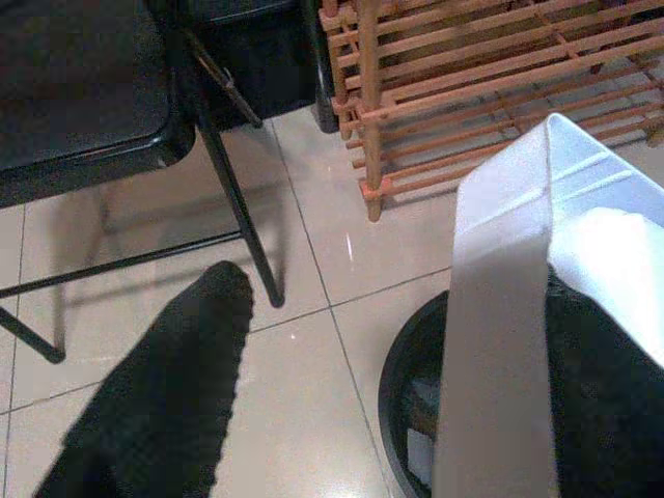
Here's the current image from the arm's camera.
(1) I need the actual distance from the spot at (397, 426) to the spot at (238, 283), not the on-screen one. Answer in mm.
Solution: 400 millimetres
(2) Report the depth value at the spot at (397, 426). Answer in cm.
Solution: 44.4 centimetres
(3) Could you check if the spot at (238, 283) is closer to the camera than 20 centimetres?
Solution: yes
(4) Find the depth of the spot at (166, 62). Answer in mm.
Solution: 476 millimetres
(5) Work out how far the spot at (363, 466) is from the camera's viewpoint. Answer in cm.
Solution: 60.5 centimetres
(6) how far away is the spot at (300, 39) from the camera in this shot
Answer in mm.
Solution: 777 millimetres
